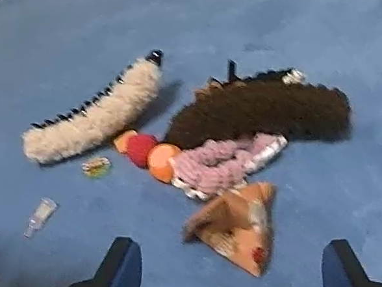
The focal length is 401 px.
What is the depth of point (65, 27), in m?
0.473
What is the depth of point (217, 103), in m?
0.260
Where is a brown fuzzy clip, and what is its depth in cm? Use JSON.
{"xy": [264, 110], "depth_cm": 25.2}
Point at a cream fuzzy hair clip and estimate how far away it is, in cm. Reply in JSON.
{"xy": [98, 120], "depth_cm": 28.9}
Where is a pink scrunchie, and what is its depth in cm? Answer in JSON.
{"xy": [218, 168], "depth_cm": 24.2}
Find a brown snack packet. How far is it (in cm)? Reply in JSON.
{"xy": [238, 227], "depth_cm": 20.7}
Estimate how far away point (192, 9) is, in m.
0.432
